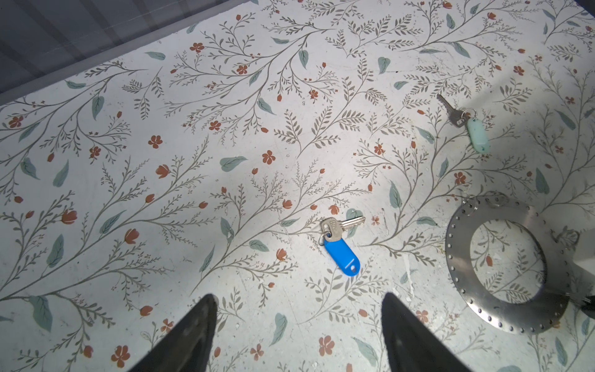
Q1. Explaining to a person looking back at the camera: is the blue-tagged key located at 338,250 on their right or left relative to the mint-tagged key located at 478,137?
A1. right

Q2. In pixel coordinates with the origin at the top-left and y increasing downward, which has the larger y value: the mint-tagged key located at 478,137 or the blue-tagged key located at 338,250?
A2. the blue-tagged key

Q3. A mislabeled point sits on the blue-tagged key located at 338,250 although it was supposed to mark the mint-tagged key located at 478,137. Is the mistake an offset to the left or right?
A3. left

